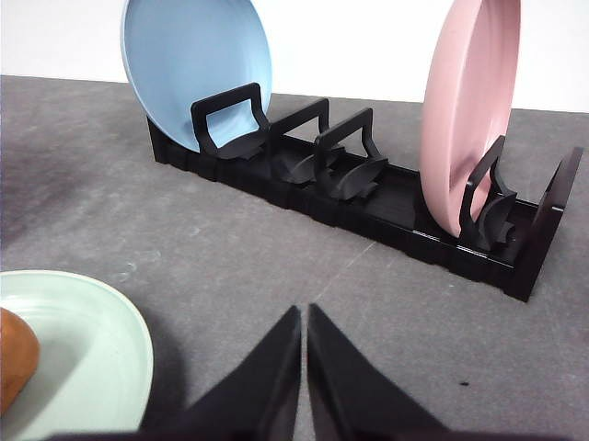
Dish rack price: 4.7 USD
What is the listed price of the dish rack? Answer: 4.7 USD
If you measured from the camera, would the spot at (200, 86) or the pink plate at pixel (469, 109) be closer? Reply in plain English. Answer: Of the spot at (200, 86) and the pink plate at pixel (469, 109), the lower depth value goes to the pink plate at pixel (469, 109).
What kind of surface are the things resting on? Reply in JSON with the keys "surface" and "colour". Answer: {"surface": "flat tabletop-like surface", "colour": "dark grey"}
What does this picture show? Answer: A black rack holding a blue plate and a pink plate upright stands on a dark grey surface, with a pale green plate holding an orange-brown object at the lower left.
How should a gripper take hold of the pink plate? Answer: Pinch its rim and lift upward
